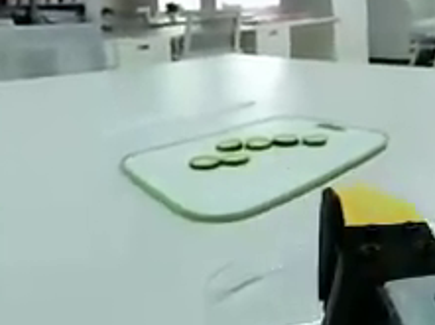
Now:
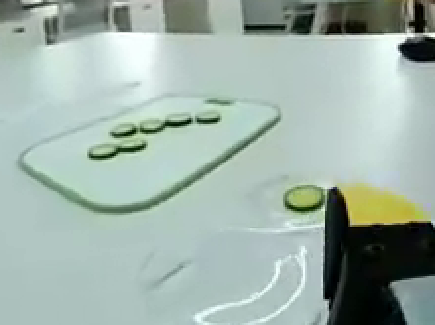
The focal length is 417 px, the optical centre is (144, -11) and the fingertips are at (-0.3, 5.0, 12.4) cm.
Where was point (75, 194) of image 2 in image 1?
[171, 201]
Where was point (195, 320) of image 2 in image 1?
out of view
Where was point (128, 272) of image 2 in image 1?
[199, 281]
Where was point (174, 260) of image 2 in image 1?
[246, 274]
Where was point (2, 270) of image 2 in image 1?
[81, 269]
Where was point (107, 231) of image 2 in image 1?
[193, 238]
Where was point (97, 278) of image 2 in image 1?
[172, 282]
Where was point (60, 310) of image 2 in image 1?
[126, 307]
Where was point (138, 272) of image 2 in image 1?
[207, 282]
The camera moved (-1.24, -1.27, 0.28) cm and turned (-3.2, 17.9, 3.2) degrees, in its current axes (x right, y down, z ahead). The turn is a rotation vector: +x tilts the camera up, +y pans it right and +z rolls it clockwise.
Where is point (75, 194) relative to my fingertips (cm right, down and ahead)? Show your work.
Match in image 1: (171, 201)
Lens distortion: too large to triangulate
Depth by eye: about 34.0 cm
Right of the camera: about -6.2 cm
Down from the camera: about 18.4 cm
Offset = (right, down, depth) - fingertips = (-6.2, 18.4, 34.0) - (-0.3, 5.0, 12.4) = (-5.9, 13.4, 21.6) cm
Between the fingers? no
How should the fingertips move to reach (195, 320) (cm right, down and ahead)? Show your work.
Match in image 1: out of view, so can't triangulate
Depth by eye: about 17.8 cm
Right of the camera: about 2.9 cm
Down from the camera: about 18.5 cm
Offset = (right, down, depth) - fingertips = (2.9, 18.5, 17.8) - (-0.3, 5.0, 12.4) = (3.2, 13.5, 5.4) cm
Between the fingers? no
